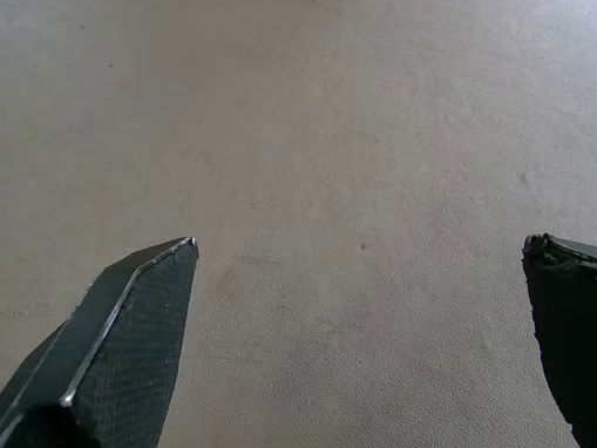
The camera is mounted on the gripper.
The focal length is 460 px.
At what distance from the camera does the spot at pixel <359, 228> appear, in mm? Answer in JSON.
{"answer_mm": 142}
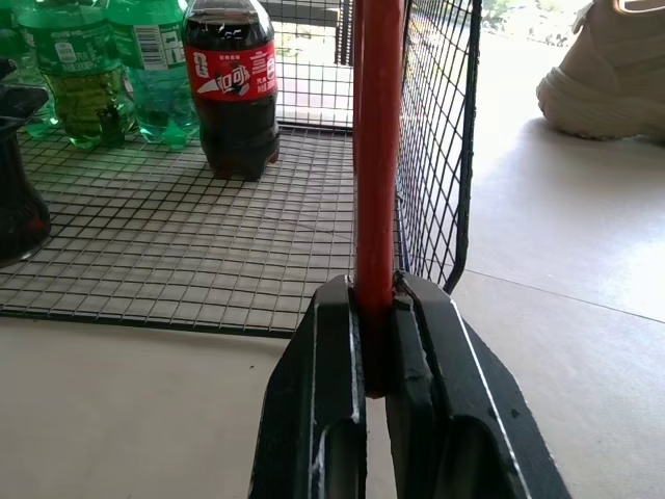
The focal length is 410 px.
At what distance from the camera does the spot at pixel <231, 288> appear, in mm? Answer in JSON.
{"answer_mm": 227}
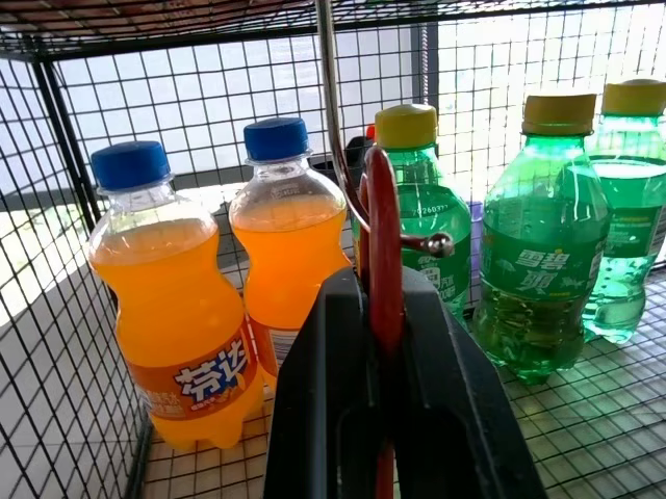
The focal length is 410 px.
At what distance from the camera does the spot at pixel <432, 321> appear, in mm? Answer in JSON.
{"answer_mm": 67}
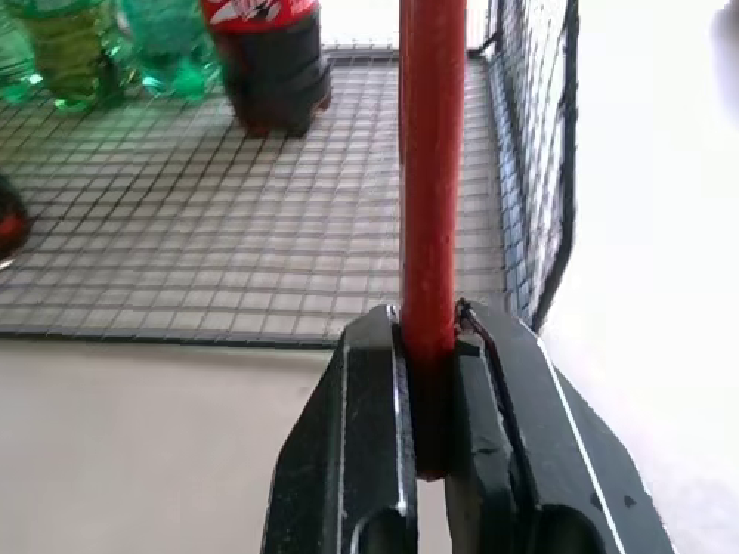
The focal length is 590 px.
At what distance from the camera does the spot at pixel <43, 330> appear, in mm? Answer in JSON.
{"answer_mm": 233}
